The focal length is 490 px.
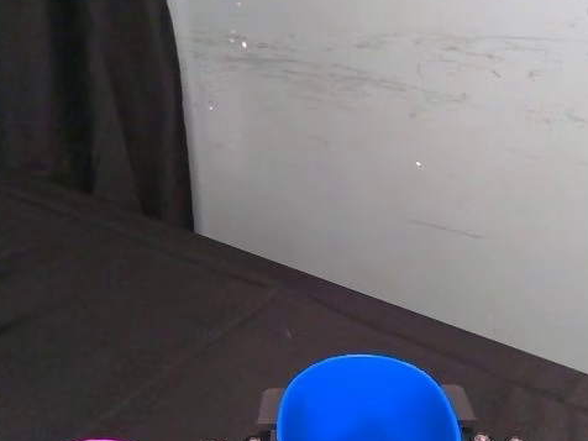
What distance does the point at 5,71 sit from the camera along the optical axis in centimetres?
76.9

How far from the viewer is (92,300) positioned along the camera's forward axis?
44.8 cm

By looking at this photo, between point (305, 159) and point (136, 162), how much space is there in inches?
12.39

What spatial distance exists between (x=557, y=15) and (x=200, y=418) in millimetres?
554

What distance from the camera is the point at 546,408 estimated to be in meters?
0.317

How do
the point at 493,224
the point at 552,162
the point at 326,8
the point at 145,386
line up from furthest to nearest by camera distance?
the point at 326,8
the point at 493,224
the point at 552,162
the point at 145,386

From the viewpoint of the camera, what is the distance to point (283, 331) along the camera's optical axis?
1.323 ft

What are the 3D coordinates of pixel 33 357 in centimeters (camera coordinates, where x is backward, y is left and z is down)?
(-37.6, 19.7, 10.4)

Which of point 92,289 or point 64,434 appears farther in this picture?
point 92,289

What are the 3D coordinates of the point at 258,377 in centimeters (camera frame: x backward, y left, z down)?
(-35.2, 2.6, 11.5)

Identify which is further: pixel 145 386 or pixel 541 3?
pixel 541 3

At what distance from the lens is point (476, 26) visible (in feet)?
1.944

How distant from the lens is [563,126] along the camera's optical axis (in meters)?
0.565

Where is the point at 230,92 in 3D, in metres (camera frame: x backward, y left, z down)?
(-0.856, 0.106, -0.217)

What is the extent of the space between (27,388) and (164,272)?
0.568 feet

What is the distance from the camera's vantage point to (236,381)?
0.349 m

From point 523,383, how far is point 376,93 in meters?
0.471

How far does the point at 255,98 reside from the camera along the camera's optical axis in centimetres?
83.0

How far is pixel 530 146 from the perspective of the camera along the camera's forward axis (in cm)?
59.3

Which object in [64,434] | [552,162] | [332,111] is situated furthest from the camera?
[332,111]

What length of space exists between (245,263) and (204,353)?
146 millimetres

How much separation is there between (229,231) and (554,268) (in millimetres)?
592

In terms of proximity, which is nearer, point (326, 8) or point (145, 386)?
point (145, 386)
